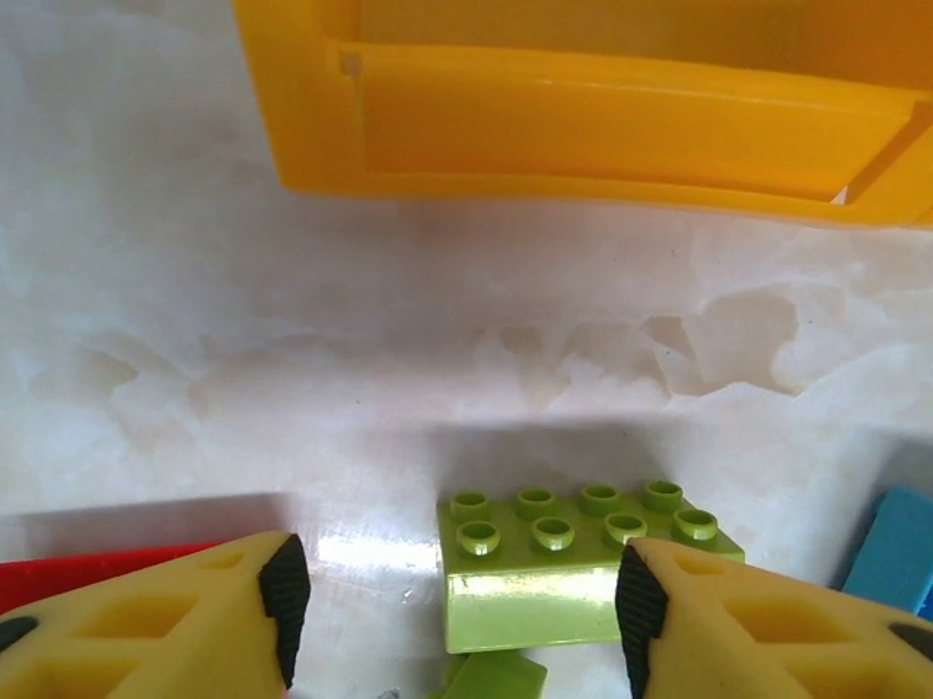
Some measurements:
Input: How far in front of the end effector tip, along its axis, is the lime eight-stud brick at (583, 561), in centimeters? A rough figure will do. Reply in plain English.
Output: For the fingertips to be even with the lime eight-stud brick at (583, 561), the arm must advance 2 cm.
Input: Sideways move to line up with the blue brick at (892, 554), please. (Unit: centimeters) A rough figure will do. Reply in plain English.
Output: The left-right offset of the blue brick at (892, 554) with respect to the end effector is 11 cm to the right.
Input: In the direction the fingers point, how far is the blue brick at (892, 554) ahead of the jaws, in centimeters? A rough figure will do. Reply in plain English.
Output: The gripper's remaining advance to be level with the blue brick at (892, 554) is 4 cm.
Input: What is the two-direction offset between the gripper axis and the red brick at (88, 571), in centimeters? A rough figure will do. Reply in plain English.
Output: Relative to where the gripper currently aims, the red brick at (88, 571) lies 8 cm to the left and 3 cm down.
Input: Would moving the gripper 1 cm in its pointing direction leave it still before the red brick at (88, 571)?
Output: Yes
Input: Is the tool tip left of the lime eight-stud brick at (583, 561)?
Output: Yes
